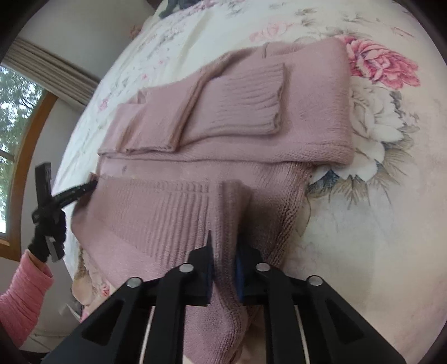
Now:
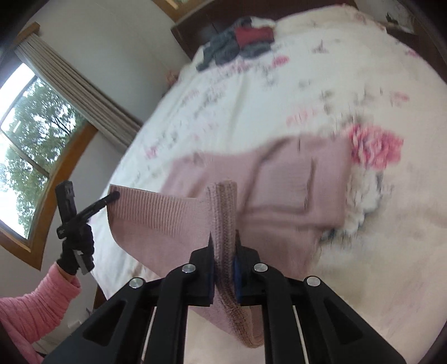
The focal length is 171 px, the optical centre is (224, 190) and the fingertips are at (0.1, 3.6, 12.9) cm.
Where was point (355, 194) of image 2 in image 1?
[363, 114]
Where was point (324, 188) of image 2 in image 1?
[308, 98]
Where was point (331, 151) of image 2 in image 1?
[315, 51]
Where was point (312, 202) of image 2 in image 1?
[288, 120]
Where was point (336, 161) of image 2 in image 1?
[325, 59]
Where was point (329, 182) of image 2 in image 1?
[316, 88]
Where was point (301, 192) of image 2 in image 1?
[269, 106]
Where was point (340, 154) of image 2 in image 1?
[330, 53]
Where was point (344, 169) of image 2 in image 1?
[339, 72]
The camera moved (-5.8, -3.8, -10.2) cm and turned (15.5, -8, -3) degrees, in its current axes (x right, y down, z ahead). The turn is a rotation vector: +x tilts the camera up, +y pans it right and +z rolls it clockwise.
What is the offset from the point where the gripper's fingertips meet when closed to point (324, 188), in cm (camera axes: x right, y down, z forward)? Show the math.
Match in image 1: (308, 98)
Lens distortion: too large to triangulate
Depth ≈ 22.3 cm
Right of the camera ≈ 14.9 cm
Down from the camera ≈ -0.2 cm
Offset = (right, down, depth) − fingertips = (14.9, -0.2, 22.3) − (0.1, 3.6, 12.9) = (14.8, -3.8, 9.4) cm
Would closing now pinch that exact spot? no
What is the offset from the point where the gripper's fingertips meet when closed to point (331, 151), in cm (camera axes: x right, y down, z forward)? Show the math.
Match in image 1: (315, 51)
Lens distortion: too large to triangulate
Depth ≈ 23.9 cm
Right of the camera ≈ 17.9 cm
Down from the camera ≈ -6.4 cm
Offset = (right, down, depth) − fingertips = (17.9, -6.4, 23.9) − (0.1, 3.6, 12.9) = (17.8, -10.0, 11.0) cm
Would closing now pinch that exact spot? no
